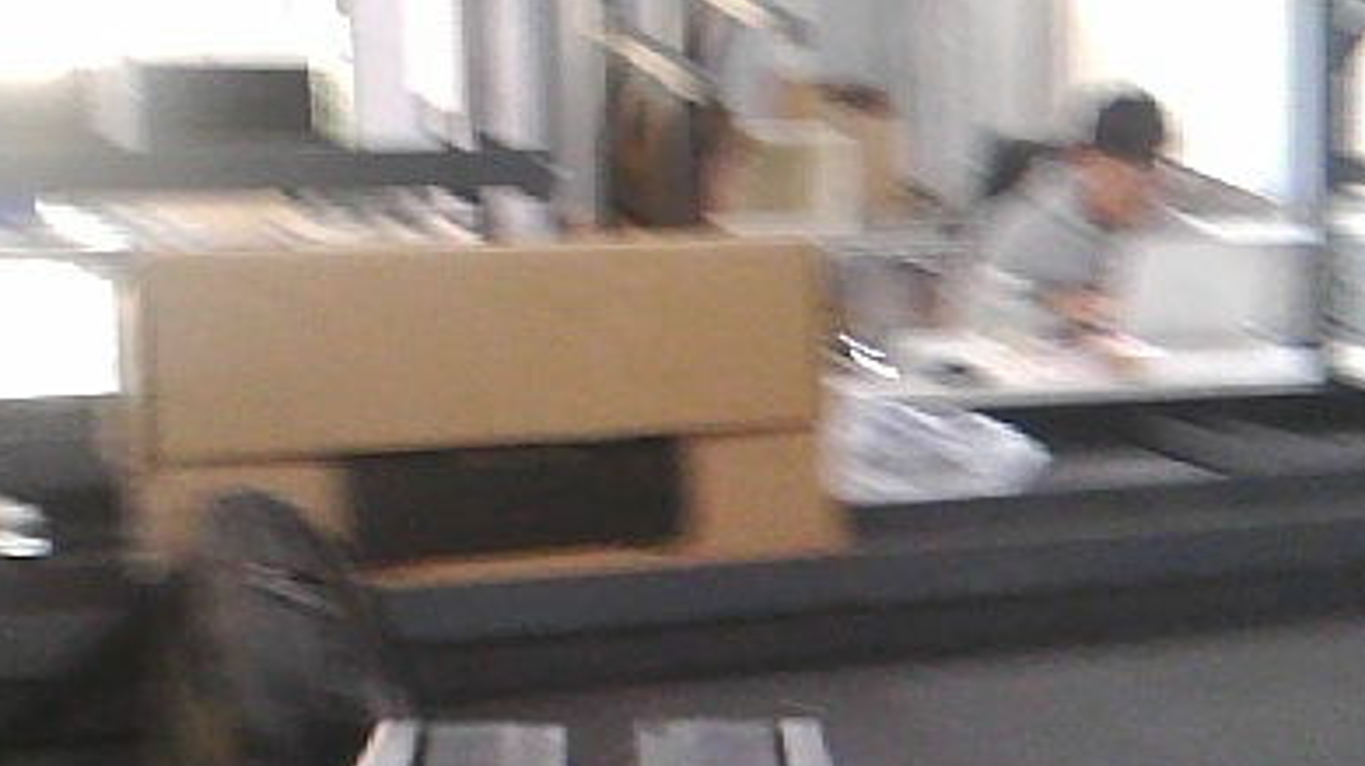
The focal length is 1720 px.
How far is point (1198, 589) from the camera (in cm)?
121.6
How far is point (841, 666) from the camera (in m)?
1.137
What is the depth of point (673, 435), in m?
1.180
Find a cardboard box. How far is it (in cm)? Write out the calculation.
Location: (432, 348)
Endpoints: (127, 362), (819, 335)
Span in the image = √((819 − 127)² + (362 − 335)²) = 693 px
Actual span ≈ 46.2 cm
Depth = focal length × actual span ÷ span in the image = 1720 × 46.2 ÷ 693 = 114.7 cm
